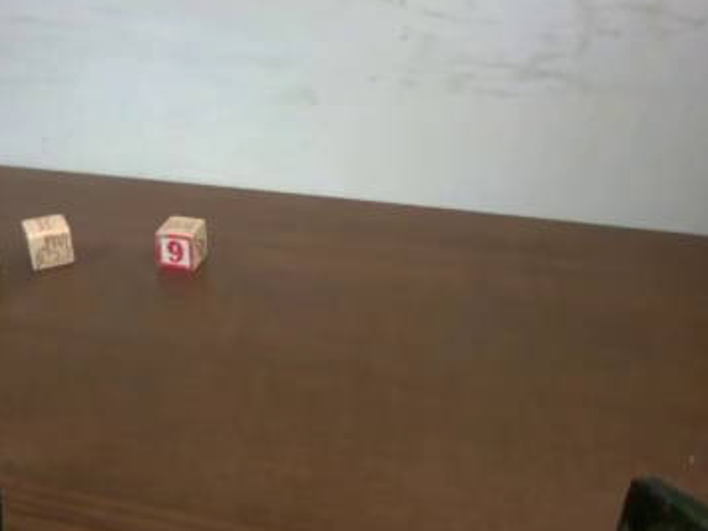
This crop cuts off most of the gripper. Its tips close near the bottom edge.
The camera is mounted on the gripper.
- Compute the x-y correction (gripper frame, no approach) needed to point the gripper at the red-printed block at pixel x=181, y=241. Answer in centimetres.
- It's 9.7 cm left and 11.1 cm down in the gripper's frame.
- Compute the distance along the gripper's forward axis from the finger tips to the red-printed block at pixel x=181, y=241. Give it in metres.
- Close to 0.380 m.
